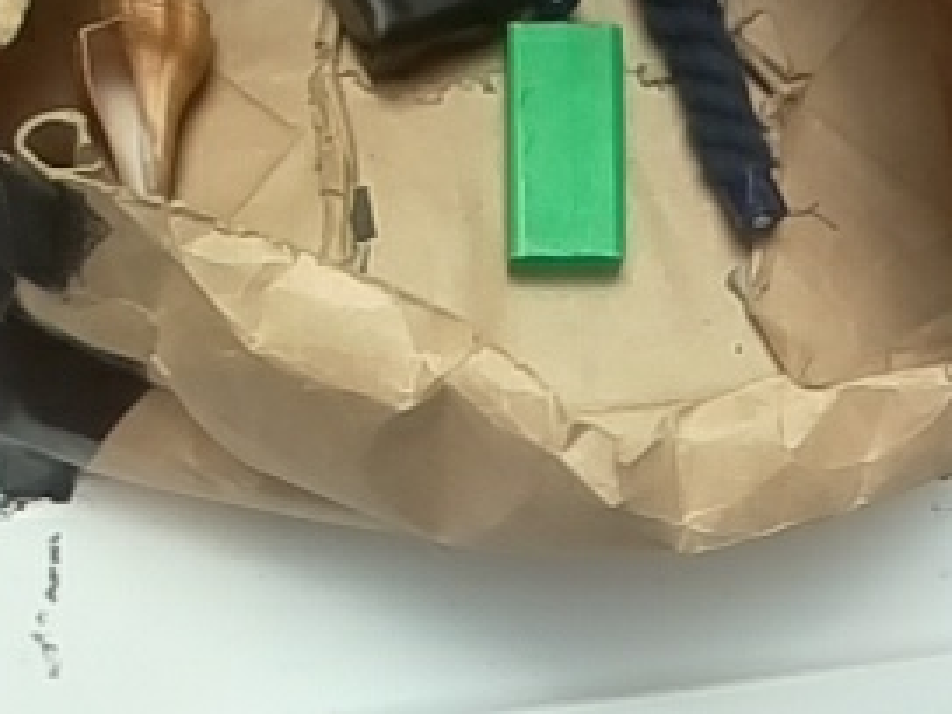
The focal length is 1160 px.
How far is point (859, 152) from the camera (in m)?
0.294
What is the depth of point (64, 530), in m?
0.288
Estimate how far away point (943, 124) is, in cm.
29.3
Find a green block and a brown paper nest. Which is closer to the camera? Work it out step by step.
Green block: pixel (568, 141), depth ≈ 28.5 cm
Brown paper nest: pixel (439, 407), depth ≈ 18.5 cm
Comparison: 18.5 < 28.5
Answer: brown paper nest
